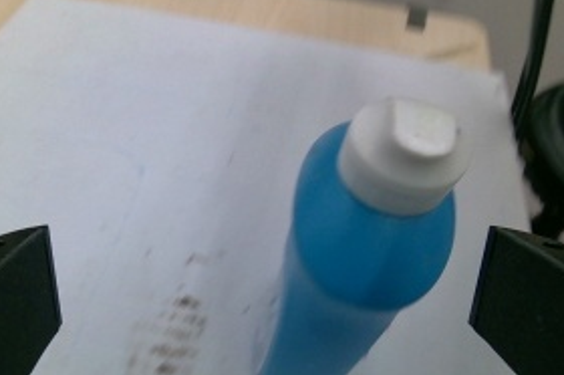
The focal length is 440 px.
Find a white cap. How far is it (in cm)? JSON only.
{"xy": [401, 158], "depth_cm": 11.7}
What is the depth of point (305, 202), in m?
0.145
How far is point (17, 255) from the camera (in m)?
0.081
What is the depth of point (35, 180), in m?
0.343
